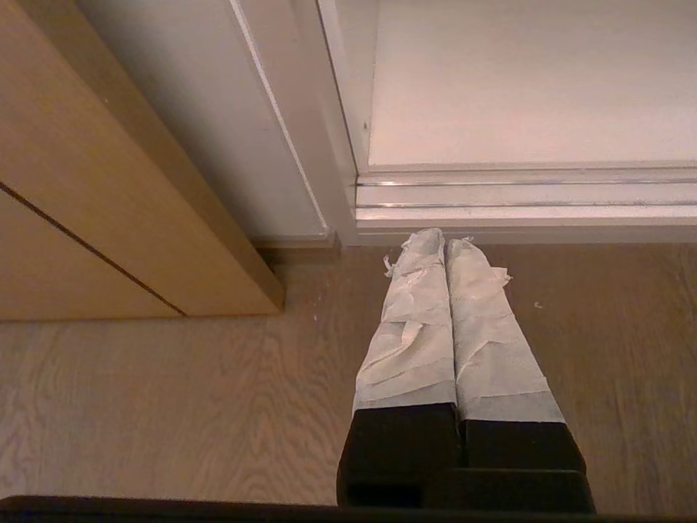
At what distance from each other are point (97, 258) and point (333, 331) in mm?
341

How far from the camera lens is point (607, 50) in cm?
82.7

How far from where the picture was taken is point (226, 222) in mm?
567

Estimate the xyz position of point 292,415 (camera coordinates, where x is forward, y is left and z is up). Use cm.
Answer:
(71.3, 8.0, -23.0)

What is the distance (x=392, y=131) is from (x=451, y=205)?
0.582ft

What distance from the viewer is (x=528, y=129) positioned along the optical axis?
77.8 centimetres

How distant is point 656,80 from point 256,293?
0.769 meters

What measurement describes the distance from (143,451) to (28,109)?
1.759ft

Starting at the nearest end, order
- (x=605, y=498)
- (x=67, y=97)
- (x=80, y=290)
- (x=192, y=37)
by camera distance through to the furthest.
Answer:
(x=67, y=97) < (x=192, y=37) < (x=605, y=498) < (x=80, y=290)

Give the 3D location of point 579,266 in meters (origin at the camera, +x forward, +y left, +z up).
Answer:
(0.741, -0.379, -0.008)

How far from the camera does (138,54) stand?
0.462 metres

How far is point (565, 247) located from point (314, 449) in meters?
0.511

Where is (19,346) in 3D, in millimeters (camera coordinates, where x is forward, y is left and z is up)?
(843, 545, -143)

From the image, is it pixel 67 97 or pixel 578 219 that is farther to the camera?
pixel 578 219

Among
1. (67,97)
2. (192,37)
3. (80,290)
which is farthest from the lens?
(80,290)

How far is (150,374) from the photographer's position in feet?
2.559

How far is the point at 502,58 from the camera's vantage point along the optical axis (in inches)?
33.60

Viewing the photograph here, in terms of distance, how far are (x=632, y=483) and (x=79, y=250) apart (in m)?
0.762

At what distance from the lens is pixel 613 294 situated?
71.2 cm

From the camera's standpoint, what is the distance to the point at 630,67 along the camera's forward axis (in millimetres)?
802

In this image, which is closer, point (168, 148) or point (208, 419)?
point (168, 148)

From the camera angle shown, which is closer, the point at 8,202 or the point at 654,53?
the point at 8,202

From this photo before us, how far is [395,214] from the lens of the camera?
758 mm
